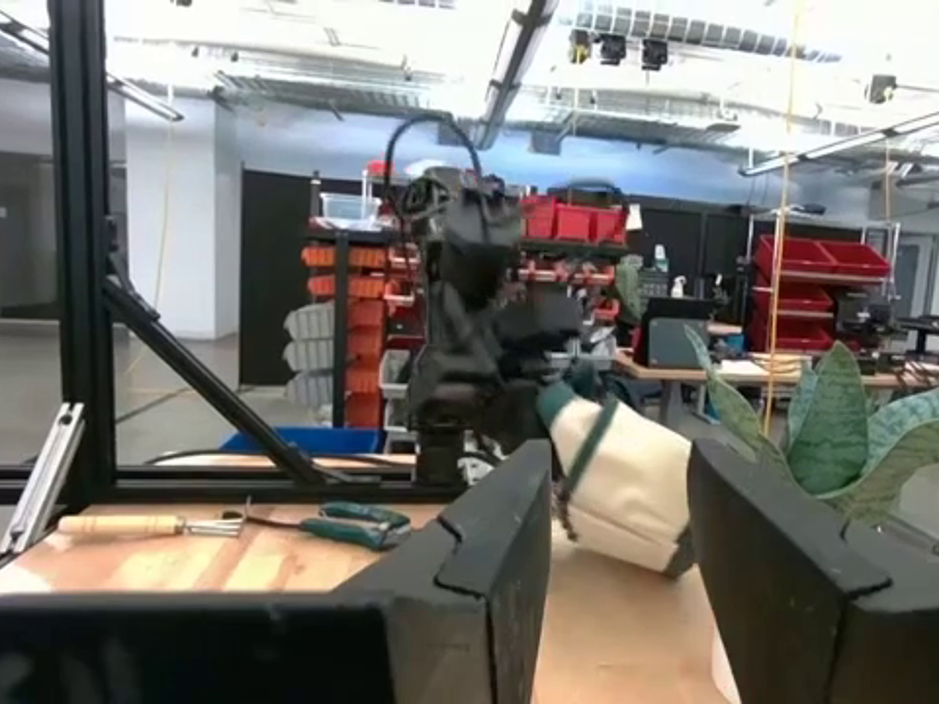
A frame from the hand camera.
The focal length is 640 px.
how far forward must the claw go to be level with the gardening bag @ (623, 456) 31.3 cm.
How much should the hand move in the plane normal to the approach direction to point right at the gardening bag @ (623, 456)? 4.0 cm right, then 17.6 cm down.
